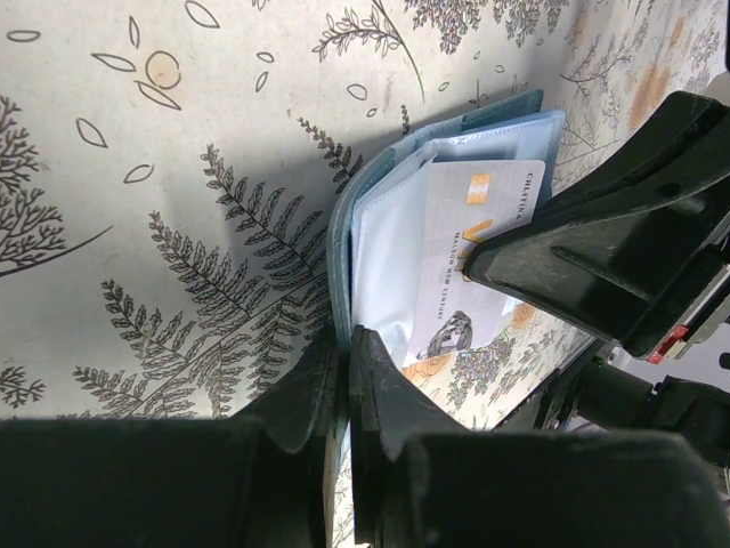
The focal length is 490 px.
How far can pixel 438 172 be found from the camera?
0.531ft

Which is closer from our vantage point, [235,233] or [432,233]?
[235,233]

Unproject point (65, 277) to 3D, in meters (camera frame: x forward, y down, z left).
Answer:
(0.098, 0.001, 0.061)

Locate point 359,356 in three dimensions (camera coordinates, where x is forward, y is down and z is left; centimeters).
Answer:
(11.4, 1.9, 0.1)

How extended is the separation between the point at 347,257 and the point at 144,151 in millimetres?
56

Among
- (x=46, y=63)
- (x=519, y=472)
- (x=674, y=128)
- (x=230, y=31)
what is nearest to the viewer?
(x=519, y=472)

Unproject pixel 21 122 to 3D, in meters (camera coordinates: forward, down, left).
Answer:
(0.083, -0.026, 0.060)

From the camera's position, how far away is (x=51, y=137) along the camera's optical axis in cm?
8.7

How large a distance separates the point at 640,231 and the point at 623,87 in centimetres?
16.2

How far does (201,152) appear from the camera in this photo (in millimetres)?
111

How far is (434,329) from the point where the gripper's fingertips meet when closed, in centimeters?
6.5

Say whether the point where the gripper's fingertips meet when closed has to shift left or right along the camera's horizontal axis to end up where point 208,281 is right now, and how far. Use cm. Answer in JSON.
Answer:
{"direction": "left", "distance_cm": 3.5}

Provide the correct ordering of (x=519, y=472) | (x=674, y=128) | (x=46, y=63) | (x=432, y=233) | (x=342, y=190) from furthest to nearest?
(x=674, y=128) → (x=432, y=233) → (x=342, y=190) → (x=46, y=63) → (x=519, y=472)

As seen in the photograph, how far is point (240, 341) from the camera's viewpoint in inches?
5.54

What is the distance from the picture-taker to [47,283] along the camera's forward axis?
0.314 feet

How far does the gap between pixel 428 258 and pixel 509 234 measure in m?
0.036

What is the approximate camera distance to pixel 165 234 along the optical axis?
11.1 centimetres

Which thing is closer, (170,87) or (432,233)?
(170,87)

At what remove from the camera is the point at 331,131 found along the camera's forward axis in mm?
138

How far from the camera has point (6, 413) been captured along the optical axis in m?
0.098

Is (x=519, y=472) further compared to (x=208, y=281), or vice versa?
(x=208, y=281)

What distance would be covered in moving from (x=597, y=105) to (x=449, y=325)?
175 mm

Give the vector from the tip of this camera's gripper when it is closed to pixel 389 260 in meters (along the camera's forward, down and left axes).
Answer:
(0.005, -0.024, -0.013)

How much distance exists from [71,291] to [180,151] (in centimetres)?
3.7

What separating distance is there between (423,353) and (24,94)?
0.538ft

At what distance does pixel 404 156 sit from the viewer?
0.156 m

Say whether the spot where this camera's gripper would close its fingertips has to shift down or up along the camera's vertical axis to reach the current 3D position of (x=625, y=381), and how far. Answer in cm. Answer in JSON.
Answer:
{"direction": "down", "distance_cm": 8.6}
